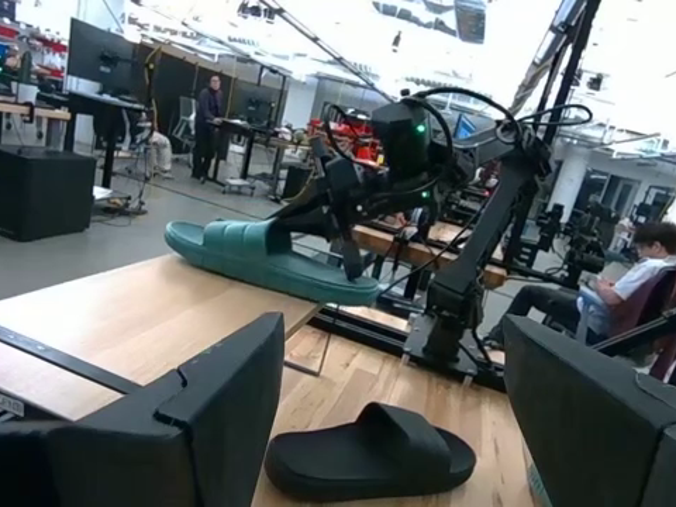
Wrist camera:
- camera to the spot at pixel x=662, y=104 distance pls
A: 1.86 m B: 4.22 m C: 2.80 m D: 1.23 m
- B
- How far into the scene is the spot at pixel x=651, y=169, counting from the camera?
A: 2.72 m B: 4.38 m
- B
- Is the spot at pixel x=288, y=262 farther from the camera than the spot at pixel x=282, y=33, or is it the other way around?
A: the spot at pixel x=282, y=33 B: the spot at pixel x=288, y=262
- A
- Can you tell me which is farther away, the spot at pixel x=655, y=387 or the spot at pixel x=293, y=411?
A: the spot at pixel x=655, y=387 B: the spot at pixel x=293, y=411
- B
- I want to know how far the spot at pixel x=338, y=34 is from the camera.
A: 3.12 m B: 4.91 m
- B
